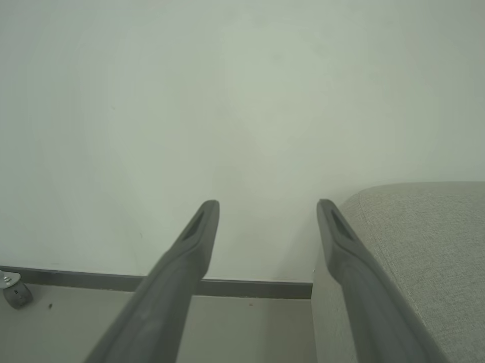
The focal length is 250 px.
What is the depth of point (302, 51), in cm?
35.2
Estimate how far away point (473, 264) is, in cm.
20.5
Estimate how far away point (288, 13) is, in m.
0.332
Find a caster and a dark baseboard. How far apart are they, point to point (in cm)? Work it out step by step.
Caster: at (17, 294), depth ≈ 53.8 cm
Dark baseboard: at (212, 288), depth ≈ 58.4 cm
Difference across the image ≈ 44.4 cm
Depth difference = 58.4 - 53.8 = 4.6 cm
Distance = √(difference across the image² + depth difference²) = √(44.4² + 4.6²) = 44.6 cm
